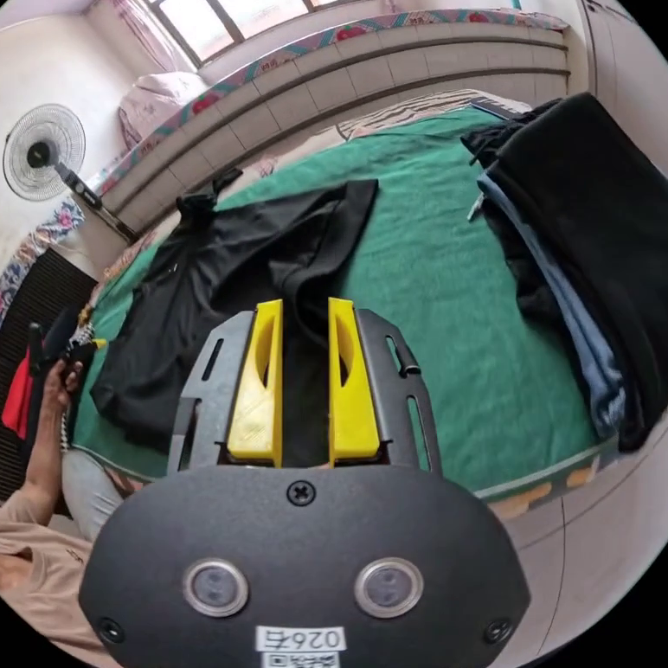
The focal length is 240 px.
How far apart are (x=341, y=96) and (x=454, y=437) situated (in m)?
1.765

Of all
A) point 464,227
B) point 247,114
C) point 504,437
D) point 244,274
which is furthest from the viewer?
point 247,114

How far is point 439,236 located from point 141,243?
4.780 feet

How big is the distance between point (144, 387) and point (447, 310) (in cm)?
67.2

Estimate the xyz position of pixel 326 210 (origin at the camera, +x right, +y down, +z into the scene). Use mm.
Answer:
(-12, -268, 484)

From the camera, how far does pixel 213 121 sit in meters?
1.017

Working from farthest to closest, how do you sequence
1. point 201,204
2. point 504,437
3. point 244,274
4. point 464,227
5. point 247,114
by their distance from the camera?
1. point 247,114
2. point 201,204
3. point 244,274
4. point 464,227
5. point 504,437

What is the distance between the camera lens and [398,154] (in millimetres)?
519

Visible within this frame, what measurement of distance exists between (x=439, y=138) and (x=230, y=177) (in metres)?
0.850

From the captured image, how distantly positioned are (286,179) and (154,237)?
33.72 inches

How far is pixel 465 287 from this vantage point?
1.128 feet

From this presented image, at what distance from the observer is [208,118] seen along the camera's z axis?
3.259 feet

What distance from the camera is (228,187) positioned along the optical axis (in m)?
0.856

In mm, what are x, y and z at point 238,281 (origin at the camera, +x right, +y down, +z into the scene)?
(-217, -118, 511)

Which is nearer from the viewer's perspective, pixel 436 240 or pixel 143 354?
pixel 436 240

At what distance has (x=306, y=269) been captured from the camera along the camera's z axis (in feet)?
1.428

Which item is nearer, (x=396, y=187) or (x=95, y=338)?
(x=396, y=187)

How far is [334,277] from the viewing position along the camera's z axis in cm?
42.6

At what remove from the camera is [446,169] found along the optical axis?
0.442 metres

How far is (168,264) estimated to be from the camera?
0.717m

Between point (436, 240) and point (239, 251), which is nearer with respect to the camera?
point (436, 240)

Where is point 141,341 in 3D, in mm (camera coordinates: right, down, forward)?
(-578, 34, 584)

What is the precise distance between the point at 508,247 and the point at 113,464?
1.018 metres
